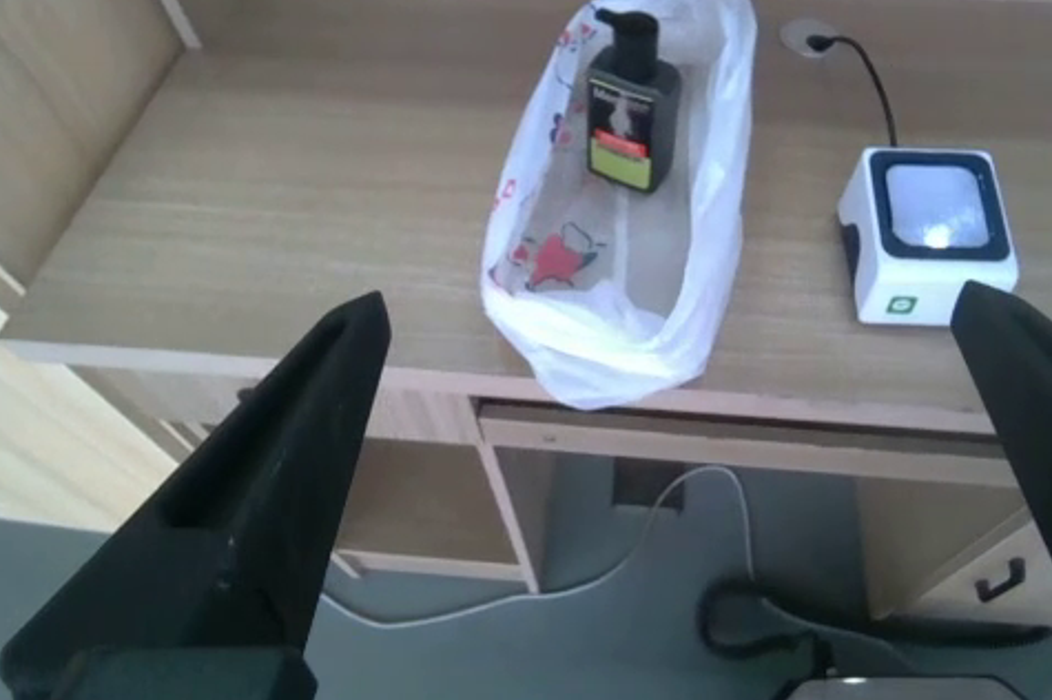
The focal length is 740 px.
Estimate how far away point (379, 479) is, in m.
1.076
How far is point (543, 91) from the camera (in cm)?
49.7
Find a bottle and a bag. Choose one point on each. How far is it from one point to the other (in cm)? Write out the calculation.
Bottle: pixel (632, 78), depth: about 50.1 cm
Bag: pixel (607, 255), depth: about 53.8 cm
Gap across the image: about 11.7 cm
Depth gap = 53.8 - 50.1 = 3.7 cm
Total distance = sqrt(gap across the image^2 + depth gap^2) = sqrt(11.7^2 + 3.7^2) = 12.3 cm
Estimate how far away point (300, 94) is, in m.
0.648
